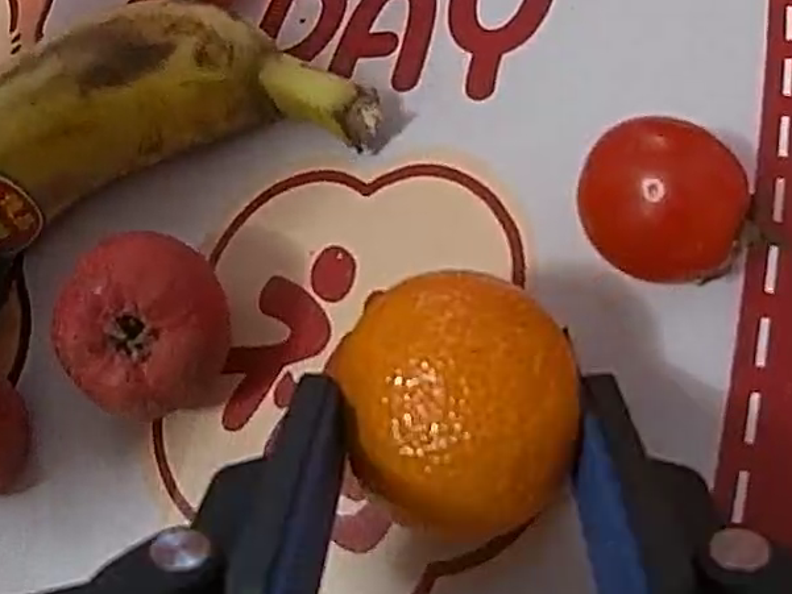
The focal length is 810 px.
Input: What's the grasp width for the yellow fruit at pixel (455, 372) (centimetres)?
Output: 3.3 centimetres
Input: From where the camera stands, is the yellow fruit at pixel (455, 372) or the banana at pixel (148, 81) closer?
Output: the yellow fruit
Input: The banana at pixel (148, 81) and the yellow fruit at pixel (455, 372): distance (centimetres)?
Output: Roughly 9.1 centimetres.
